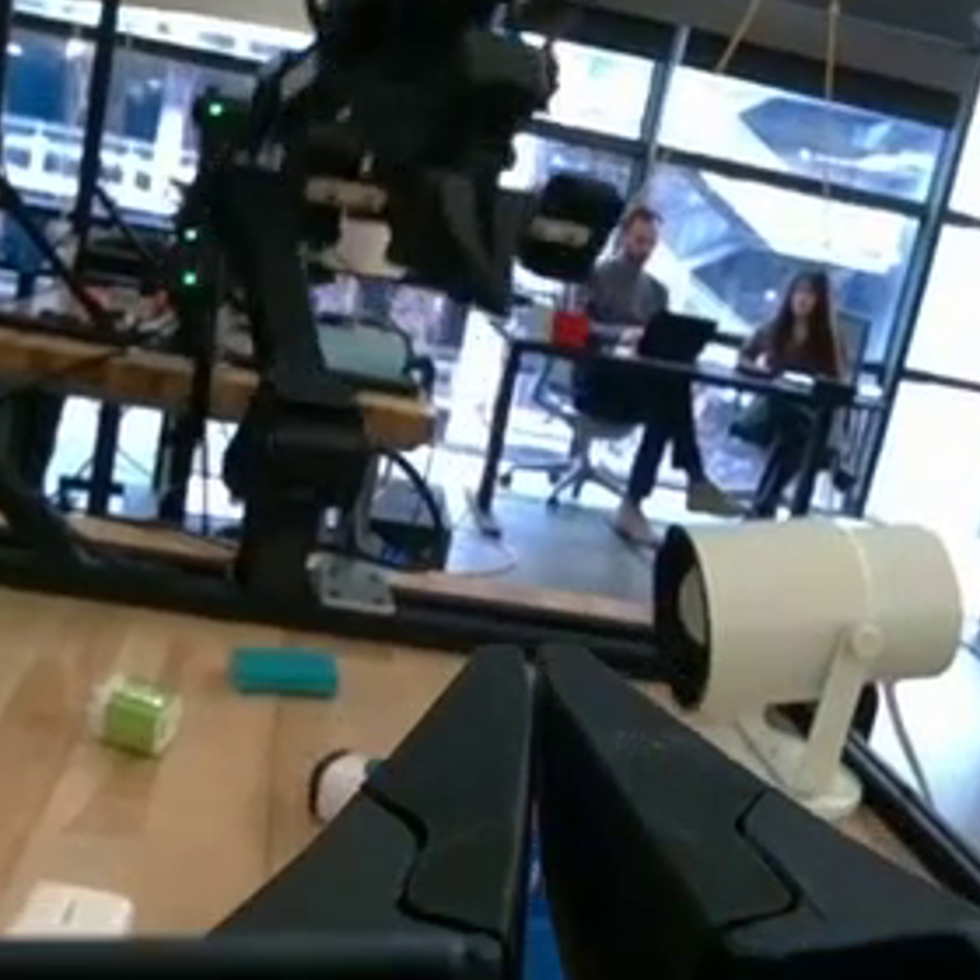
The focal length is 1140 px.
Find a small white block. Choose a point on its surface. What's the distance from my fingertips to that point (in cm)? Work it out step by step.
Where the fingertips would meet: pixel (552, 704), depth ≈ 10.9 cm
Small white block: pixel (71, 911), depth ≈ 40.0 cm
Forward = object depth − fingertip depth = 40.0 − 10.9 = 29.1 cm
Right of the fingertips ≈ -14.1 cm
Down from the fingertips ≈ 12.3 cm
Total distance = √(forward² + right² + down²) = √(29.1² + (-14.1)² + 12.3²) = 34.6 cm
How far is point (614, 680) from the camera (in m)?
0.096
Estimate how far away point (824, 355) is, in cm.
403.5
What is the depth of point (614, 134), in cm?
412.0
